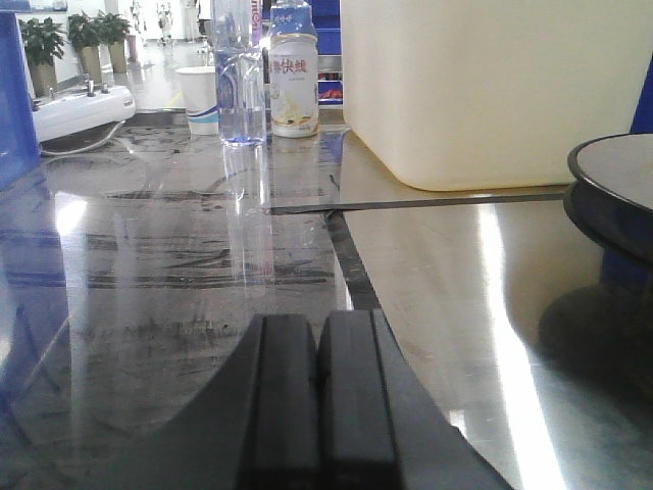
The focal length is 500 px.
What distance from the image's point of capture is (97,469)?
0.192 metres

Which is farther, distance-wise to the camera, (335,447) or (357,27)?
(357,27)

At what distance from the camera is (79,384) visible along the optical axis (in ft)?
0.776

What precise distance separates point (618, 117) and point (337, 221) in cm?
26.4

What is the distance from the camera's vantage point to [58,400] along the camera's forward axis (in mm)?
227

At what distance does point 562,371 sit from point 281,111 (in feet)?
1.689

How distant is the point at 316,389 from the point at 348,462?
0.058 feet

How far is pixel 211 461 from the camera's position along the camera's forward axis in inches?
2.64

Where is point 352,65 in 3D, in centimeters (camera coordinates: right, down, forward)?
(4.9, -20.6, 65.9)

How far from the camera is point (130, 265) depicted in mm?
350

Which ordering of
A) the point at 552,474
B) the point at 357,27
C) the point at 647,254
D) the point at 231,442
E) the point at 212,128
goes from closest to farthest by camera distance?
1. the point at 231,442
2. the point at 552,474
3. the point at 647,254
4. the point at 357,27
5. the point at 212,128

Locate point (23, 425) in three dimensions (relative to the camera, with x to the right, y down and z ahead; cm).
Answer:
(-12.2, 8.5, 21.3)

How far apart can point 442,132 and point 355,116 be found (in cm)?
25.3

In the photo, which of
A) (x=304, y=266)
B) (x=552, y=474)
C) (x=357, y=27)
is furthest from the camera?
(x=357, y=27)

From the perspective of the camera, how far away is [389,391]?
84mm

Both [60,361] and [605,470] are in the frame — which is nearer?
[605,470]

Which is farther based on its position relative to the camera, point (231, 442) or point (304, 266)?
point (304, 266)

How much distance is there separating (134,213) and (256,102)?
0.239 m

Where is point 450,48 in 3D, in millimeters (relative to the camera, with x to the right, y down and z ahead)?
(109, -141, 408)

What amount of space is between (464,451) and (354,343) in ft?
0.099

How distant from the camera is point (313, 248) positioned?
0.372 metres

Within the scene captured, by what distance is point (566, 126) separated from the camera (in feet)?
1.450

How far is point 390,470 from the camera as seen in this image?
71 mm
